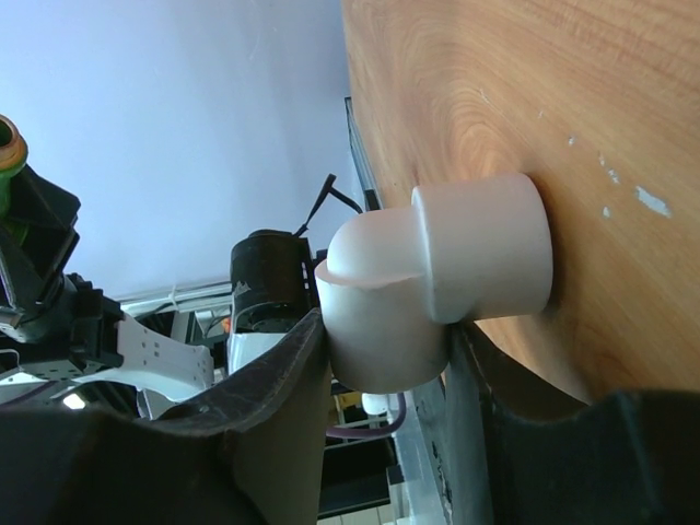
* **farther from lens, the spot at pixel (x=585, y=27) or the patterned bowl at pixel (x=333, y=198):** Not in the image.
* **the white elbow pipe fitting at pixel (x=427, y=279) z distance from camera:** 4 in.
